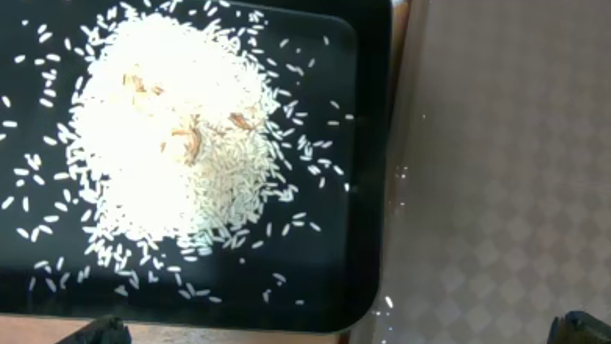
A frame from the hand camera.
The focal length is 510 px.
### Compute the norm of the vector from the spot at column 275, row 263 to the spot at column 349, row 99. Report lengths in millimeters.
roughly 101 millimeters

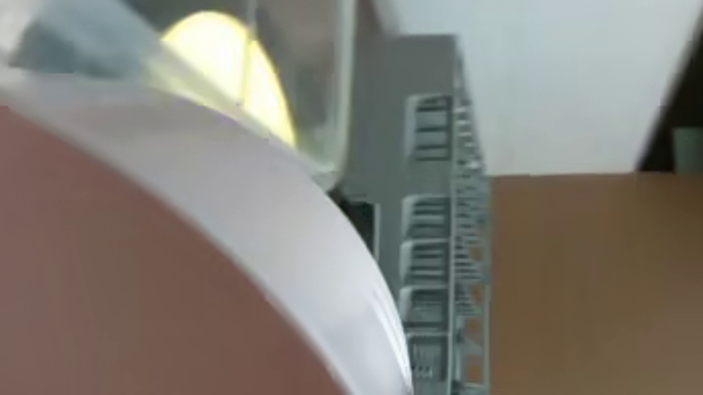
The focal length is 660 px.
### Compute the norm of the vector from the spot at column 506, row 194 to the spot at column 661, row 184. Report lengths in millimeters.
roughly 275 millimeters

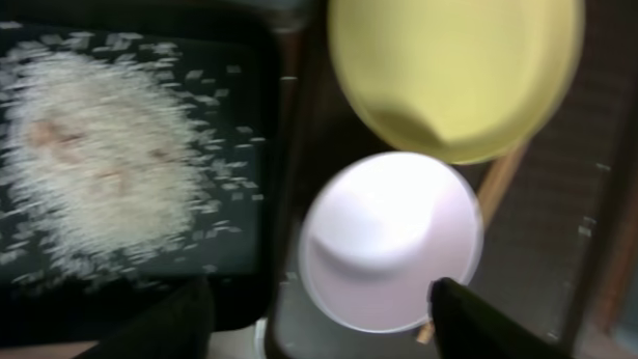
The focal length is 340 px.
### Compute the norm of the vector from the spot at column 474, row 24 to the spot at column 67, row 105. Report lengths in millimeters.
roughly 277 millimeters

